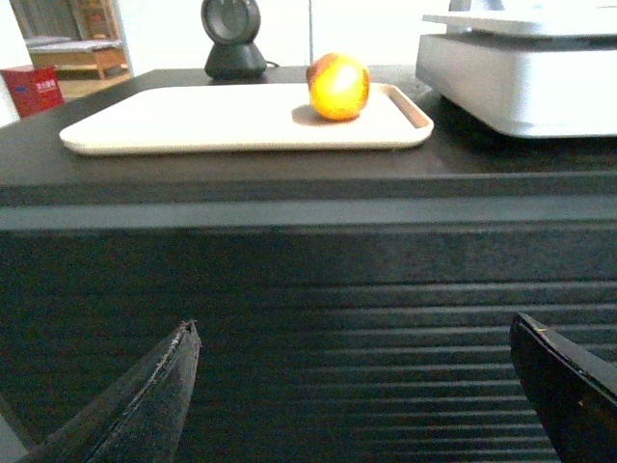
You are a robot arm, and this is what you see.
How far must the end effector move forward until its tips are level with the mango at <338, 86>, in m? 0.293 m
